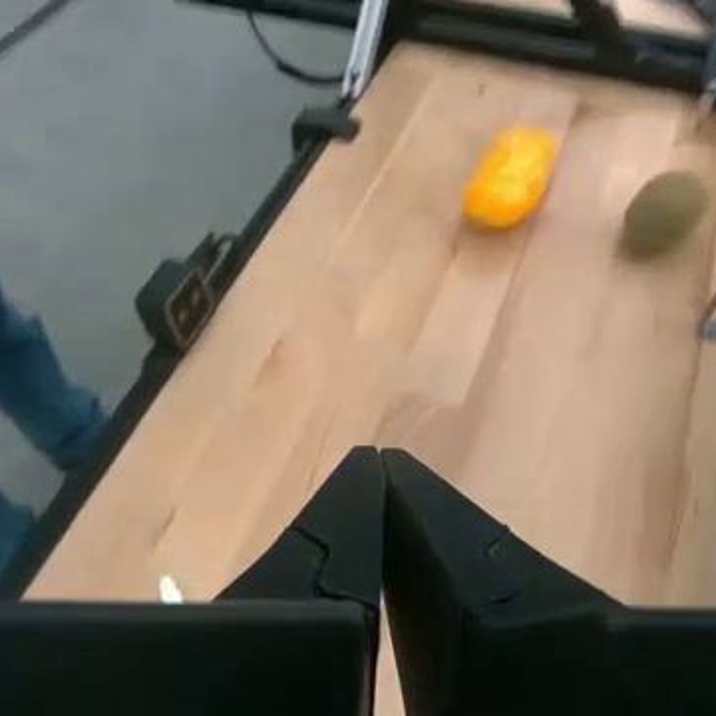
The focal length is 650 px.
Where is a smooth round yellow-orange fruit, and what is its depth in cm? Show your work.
Location: (506, 187)
Opposite edges: (480, 162), (544, 194)
Size in the image = sqrt((544 - 480)^2 + (194 - 162)^2) = 72 px
Physical size: about 5.5 cm
Distance from the camera = focal length * physical size / size in the image = 650 * 5.5 / 72 = 49.7 cm
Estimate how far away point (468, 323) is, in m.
0.463
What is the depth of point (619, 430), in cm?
41.1
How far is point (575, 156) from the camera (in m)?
0.561
